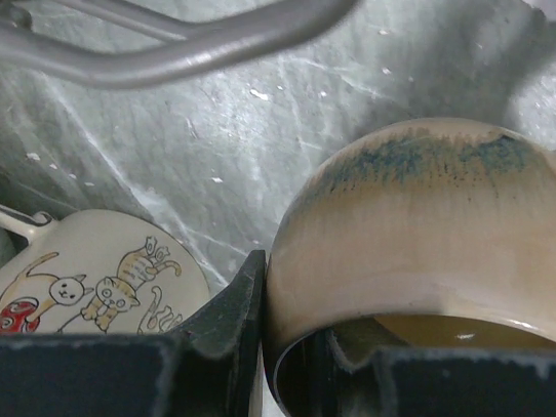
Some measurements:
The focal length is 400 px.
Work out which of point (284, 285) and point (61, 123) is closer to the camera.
The nearer one is point (284, 285).

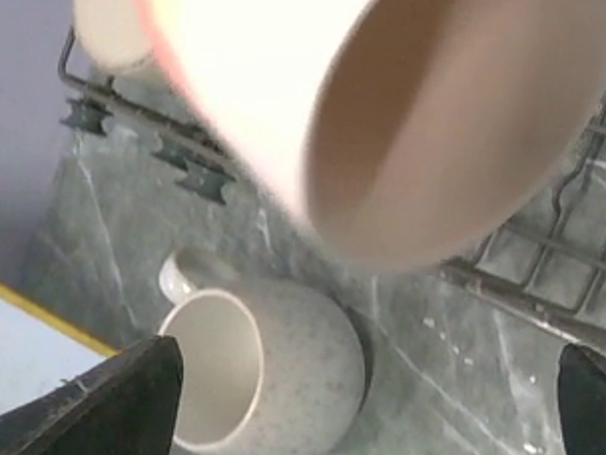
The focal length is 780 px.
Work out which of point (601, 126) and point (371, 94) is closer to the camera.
The nearer one is point (371, 94).

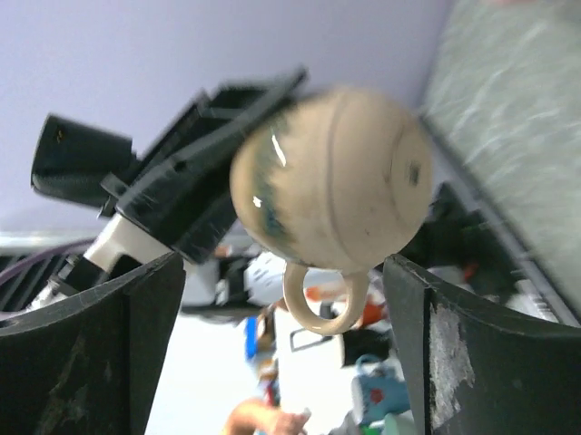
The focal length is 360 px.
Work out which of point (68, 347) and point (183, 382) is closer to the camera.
The nearer one is point (68, 347).

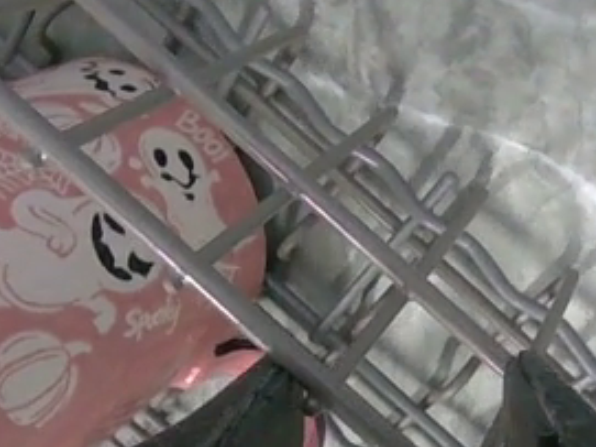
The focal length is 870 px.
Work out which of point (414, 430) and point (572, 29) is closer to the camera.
The nearer one is point (572, 29).

